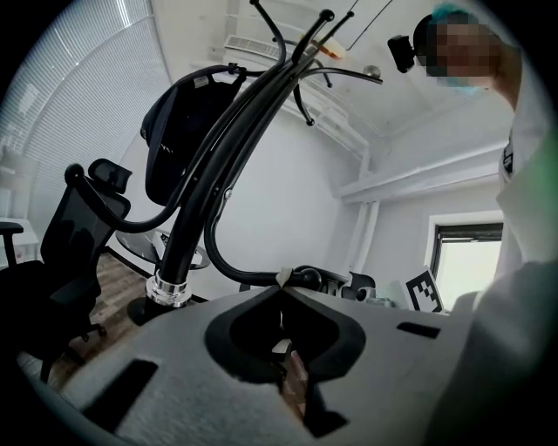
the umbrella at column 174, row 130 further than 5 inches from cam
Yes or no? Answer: Yes
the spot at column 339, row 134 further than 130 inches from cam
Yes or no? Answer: No
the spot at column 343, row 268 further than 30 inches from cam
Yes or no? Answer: Yes
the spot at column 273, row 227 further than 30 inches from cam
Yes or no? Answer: Yes
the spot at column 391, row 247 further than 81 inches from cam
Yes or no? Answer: No
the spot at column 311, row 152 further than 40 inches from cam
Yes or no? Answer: Yes
